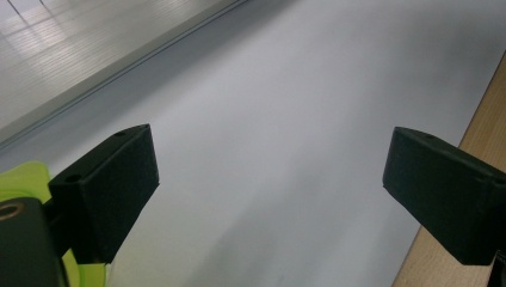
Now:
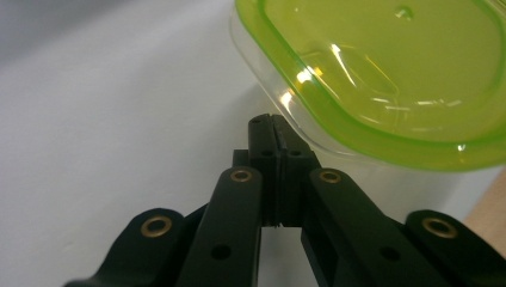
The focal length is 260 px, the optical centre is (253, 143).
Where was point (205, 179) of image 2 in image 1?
out of view
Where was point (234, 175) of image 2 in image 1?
on the gripper
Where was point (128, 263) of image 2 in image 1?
on the gripper
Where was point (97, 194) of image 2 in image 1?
out of view
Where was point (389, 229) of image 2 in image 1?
on the gripper
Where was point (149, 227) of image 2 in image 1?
on the gripper
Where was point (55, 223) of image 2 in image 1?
out of view
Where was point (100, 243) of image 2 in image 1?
out of view
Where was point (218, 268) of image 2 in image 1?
on the gripper
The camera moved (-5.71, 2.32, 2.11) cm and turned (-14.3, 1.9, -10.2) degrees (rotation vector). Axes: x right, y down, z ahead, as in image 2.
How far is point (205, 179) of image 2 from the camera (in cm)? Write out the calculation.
Same point in image 1: out of view, so can't triangulate
Depth by eye ≈ 11.9 cm
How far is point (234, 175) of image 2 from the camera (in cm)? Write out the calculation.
Same point in image 1: it moves with the camera, so can't triangulate
Depth by eye ≈ 8.0 cm
